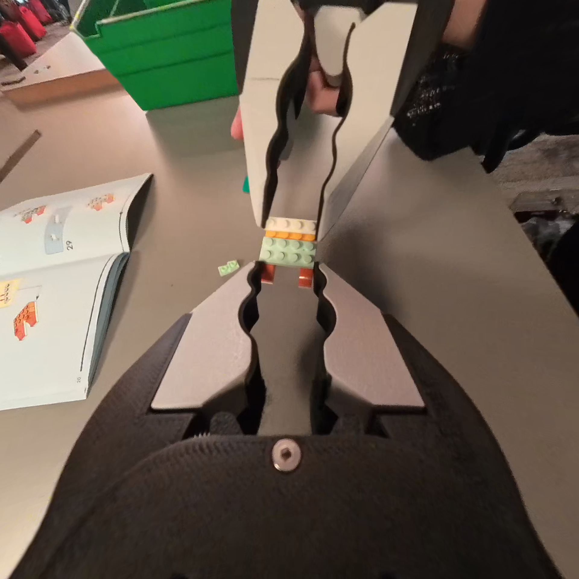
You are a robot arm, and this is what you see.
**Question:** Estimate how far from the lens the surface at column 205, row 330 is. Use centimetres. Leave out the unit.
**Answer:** 8.6

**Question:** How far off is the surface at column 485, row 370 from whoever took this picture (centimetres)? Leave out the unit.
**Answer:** 13.9

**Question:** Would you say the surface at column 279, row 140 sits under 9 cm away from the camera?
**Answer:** No

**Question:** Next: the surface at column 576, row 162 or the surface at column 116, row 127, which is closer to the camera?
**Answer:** surface at column 116, row 127

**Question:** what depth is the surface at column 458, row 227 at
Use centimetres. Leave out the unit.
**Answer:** 18.7

